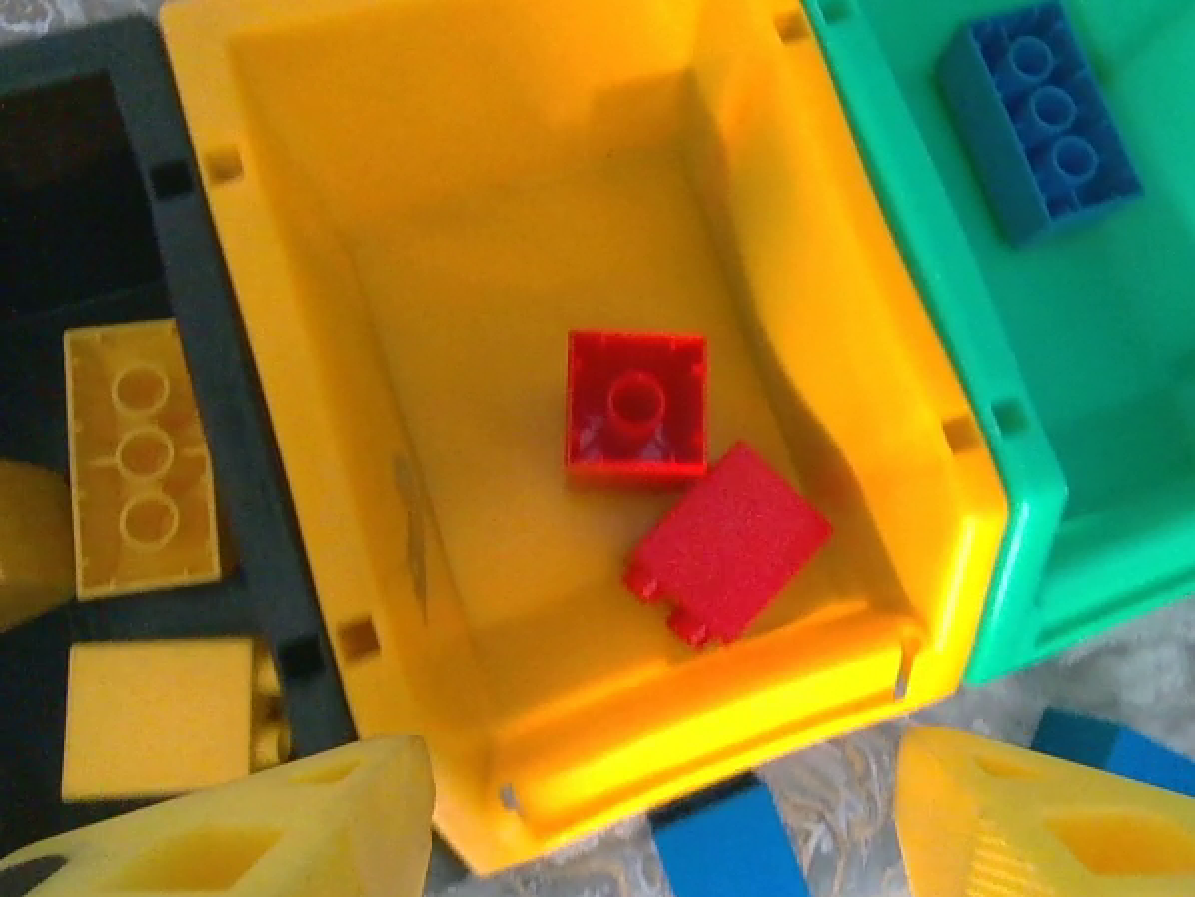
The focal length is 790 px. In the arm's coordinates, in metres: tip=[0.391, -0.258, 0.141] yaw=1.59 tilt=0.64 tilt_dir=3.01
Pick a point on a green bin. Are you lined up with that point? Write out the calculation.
Green bin: pixel (1120, 460)
Where the gripper would land if lowered straight down: (621, 709)
Offset right in the image ≈ 0.149 m
Offset up in the image ≈ 0.065 m
Image right, in the arm's axes = (cos(yaw), sin(yaw)) = (cos(1.59), sin(1.59)) = (-0.019, 1.000)
Image up, in the arm's axes = (-sin(yaw), cos(yaw)) = (-1.000, -0.019)
Move = offset right × image right + offset up × image up = 0.149 × (-0.019, 1.000) + 0.065 × (-1.000, -0.019) = (-0.068, 0.148) m
Target = tip + move = (0.391, -0.258) + (-0.068, 0.148) = (0.323, -0.110) m
Distance to move = √((-0.068)² + 0.148²) = 0.163 m
Lined up (within 0.02 m)? 0.163 ≥ 0.02, so no
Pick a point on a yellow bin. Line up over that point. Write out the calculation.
Yellow bin: pixel (860, 382)
Where the gripper would land if lowered straight down: (621, 709)
Offset right in the image ≈ 0.048 m
Offset up in the image ≈ 0.067 m
Image right, in the arm's axes = (cos(yaw), sin(yaw)) = (cos(1.59), sin(1.59)) = (-0.019, 1.000)
Image up, in the arm's axes = (-sin(yaw), cos(yaw)) = (-1.000, -0.019)
Move = offset right × image right + offset up × image up = 0.048 × (-0.019, 1.000) + 0.067 × (-1.000, -0.019) = (-0.068, 0.047) m
Target = tip + move = (0.391, -0.258) + (-0.068, 0.047) = (0.323, -0.211) m
Distance to move = √((-0.068)² + 0.047²) = 0.083 m
Lined up before the move (within 0.02 m)? 0.083 ≥ 0.02, so no
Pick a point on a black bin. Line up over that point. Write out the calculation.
Black bin: pixel (80, 200)
Where the gripper would land if lowered straight down: (621, 709)
Offset right in the image ≈ -0.120 m
Offset up in the image ≈ 0.109 m
Image right, in the arm's axes = (cos(yaw), sin(yaw)) = (cos(1.59), sin(1.59)) = (-0.019, 1.000)
Image up, in the arm's axes = (-sin(yaw), cos(yaw)) = (-1.000, -0.019)
Move = offset right × image right + offset up × image up = -0.120 × (-0.019, 1.000) + 0.109 × (-1.000, -0.019) = (-0.107, -0.122) m
Target = tip + move = (0.391, -0.258) + (-0.107, -0.122) = (0.284, -0.380) m
Distance to move = √((-0.107)² + (-0.122)²) = 0.162 m
Lined up before the move (within 0.02 m)? 0.162 ≥ 0.02, so no
